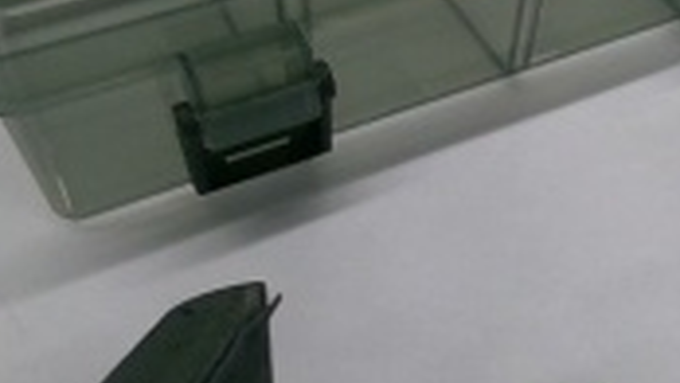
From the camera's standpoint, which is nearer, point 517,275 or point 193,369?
point 193,369

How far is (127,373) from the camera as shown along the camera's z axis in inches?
3.16

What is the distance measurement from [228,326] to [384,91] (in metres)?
0.090

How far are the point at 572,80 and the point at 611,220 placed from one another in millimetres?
38

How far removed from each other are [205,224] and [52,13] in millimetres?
67

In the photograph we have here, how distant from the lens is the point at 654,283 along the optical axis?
152 millimetres

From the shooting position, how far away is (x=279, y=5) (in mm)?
142

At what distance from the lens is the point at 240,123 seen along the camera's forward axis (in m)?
0.146

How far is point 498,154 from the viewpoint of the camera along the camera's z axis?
0.172m

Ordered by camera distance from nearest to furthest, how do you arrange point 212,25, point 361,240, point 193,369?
point 193,369 → point 212,25 → point 361,240

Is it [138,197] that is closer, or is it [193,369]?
[193,369]

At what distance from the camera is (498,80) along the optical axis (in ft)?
0.604

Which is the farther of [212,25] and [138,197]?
[138,197]

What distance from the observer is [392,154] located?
173 millimetres

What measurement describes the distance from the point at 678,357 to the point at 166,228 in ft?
0.317

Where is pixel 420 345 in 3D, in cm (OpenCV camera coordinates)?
(1.4, 2.7, 14.6)

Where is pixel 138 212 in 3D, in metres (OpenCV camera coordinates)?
(-0.037, 0.004, 0.166)

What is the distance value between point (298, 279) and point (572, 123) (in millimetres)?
68

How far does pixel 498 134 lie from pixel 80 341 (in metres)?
0.090

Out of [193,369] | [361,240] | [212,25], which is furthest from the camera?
[361,240]

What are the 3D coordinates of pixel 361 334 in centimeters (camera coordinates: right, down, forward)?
(0.4, 2.5, 14.8)

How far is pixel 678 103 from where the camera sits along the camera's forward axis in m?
0.180

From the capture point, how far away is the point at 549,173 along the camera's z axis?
16.9 centimetres
